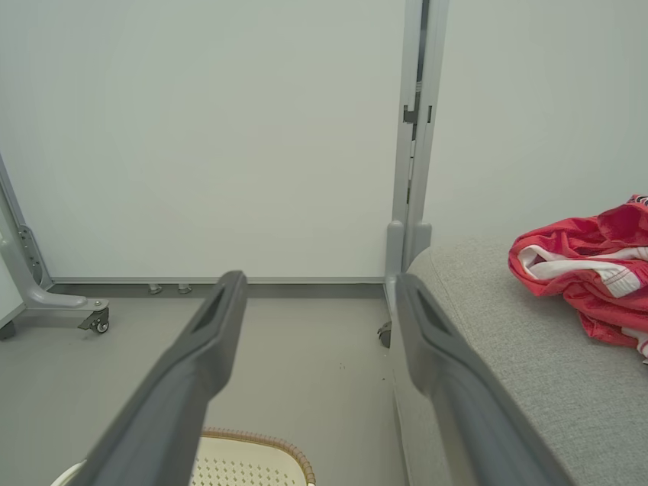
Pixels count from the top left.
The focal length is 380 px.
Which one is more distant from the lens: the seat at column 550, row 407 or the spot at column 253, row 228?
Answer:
The spot at column 253, row 228 is more distant.
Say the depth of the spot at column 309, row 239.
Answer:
It's about 0.947 m away.
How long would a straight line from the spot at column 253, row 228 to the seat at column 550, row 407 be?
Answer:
Estimated: 0.755 m.
